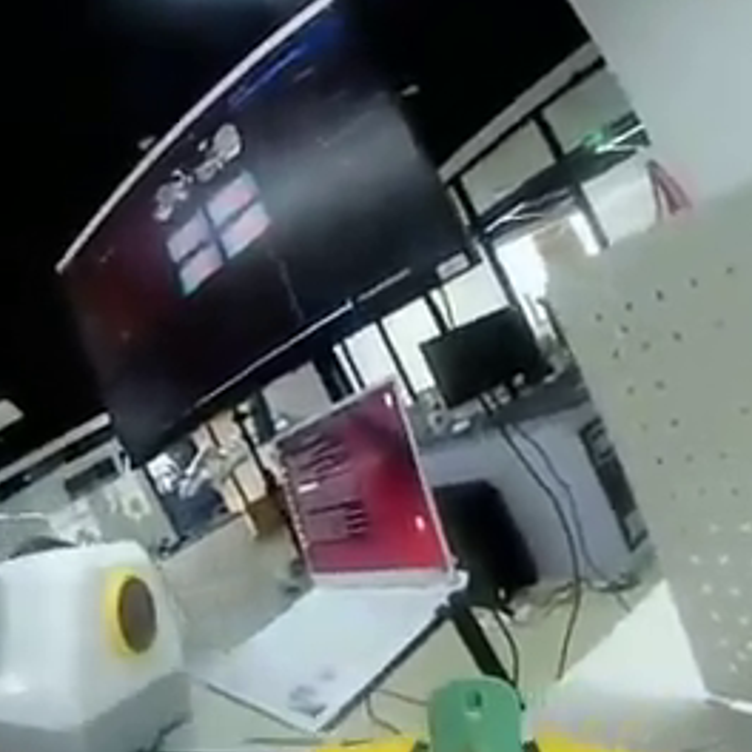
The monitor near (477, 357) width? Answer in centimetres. 38
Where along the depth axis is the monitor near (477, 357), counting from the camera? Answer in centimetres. 300
